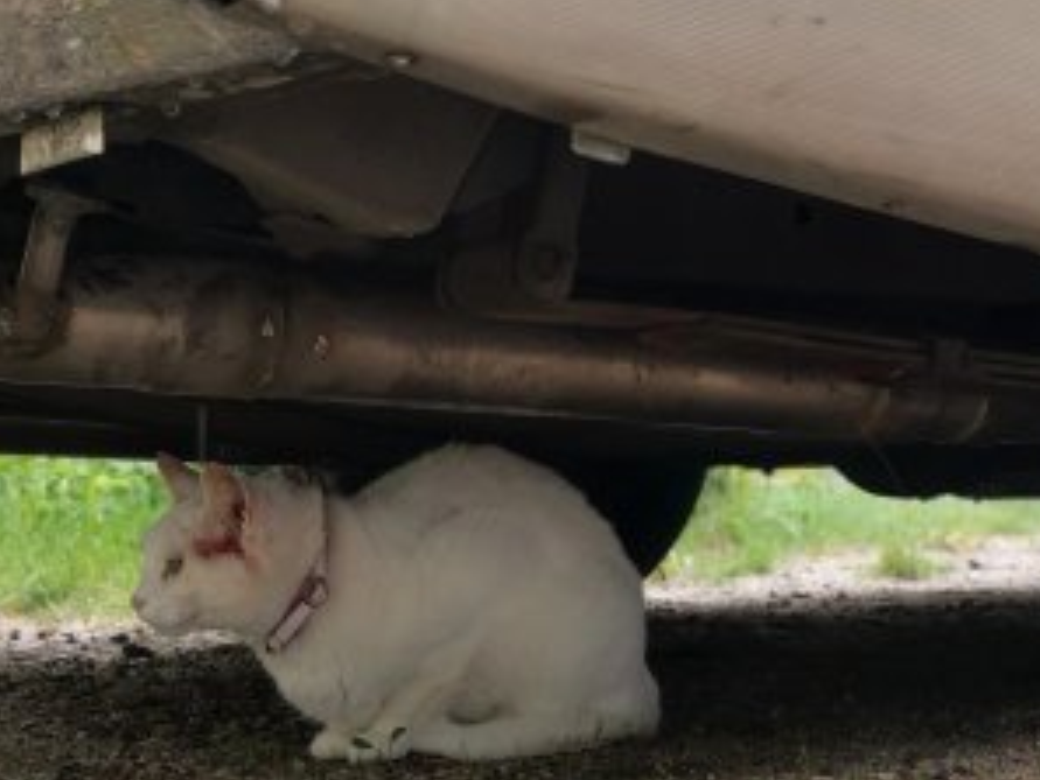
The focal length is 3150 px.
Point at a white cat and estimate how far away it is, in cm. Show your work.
Position in the image: (414, 603)
Edges: (148, 540), (646, 666)
Size in pixels = √((646 − 148)² + (666 − 540)²) = 514 px
Actual size ≈ 40.4 cm
Depth = focal length × actual size / size in pixels = 3150 × 40.4 / 514 = 247.6 cm
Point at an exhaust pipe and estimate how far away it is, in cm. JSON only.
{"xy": [320, 351], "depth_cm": 214.4}
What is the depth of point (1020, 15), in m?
1.91
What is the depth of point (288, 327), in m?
2.13
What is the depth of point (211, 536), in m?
2.38
